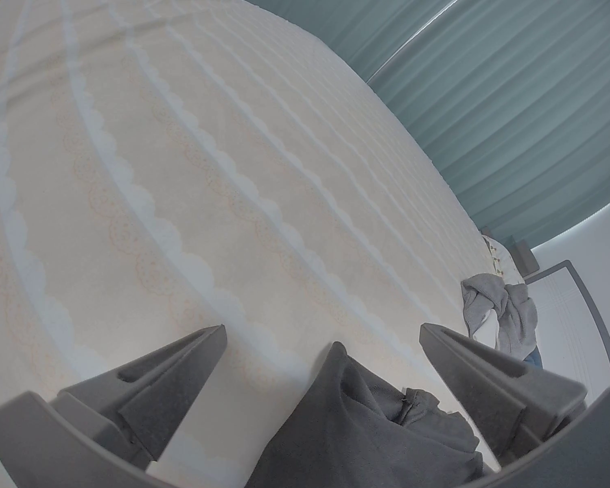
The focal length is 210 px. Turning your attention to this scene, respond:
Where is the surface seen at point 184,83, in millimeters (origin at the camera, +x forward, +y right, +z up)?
(168, -131, 164)

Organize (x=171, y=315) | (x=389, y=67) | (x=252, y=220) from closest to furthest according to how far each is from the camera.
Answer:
1. (x=171, y=315)
2. (x=252, y=220)
3. (x=389, y=67)

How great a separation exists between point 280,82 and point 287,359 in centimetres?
37.6

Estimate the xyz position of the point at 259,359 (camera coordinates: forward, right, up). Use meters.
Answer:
(0.120, -0.028, -0.070)

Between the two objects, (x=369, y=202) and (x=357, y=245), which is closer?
(x=357, y=245)

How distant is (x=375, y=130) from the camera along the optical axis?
497 mm

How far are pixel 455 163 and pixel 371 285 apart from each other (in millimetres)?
1422

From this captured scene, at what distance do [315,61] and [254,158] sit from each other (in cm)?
57.2

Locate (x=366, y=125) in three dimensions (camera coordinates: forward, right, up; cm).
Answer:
(45.9, 14.8, 29.2)

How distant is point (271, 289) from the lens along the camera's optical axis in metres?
0.14

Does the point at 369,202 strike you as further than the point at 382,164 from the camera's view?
No

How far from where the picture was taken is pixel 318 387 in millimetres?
125

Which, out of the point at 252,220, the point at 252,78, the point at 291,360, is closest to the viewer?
the point at 291,360

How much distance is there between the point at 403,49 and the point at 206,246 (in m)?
1.57

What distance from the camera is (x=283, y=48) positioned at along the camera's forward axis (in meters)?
0.40

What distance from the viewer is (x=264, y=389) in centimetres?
11.3

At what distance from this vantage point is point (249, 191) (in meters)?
0.17

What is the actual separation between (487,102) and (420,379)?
4.953 ft

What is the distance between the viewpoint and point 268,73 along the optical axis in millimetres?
283

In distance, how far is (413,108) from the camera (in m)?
1.09

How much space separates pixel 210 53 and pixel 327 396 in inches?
15.89

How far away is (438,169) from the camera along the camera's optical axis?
1213mm
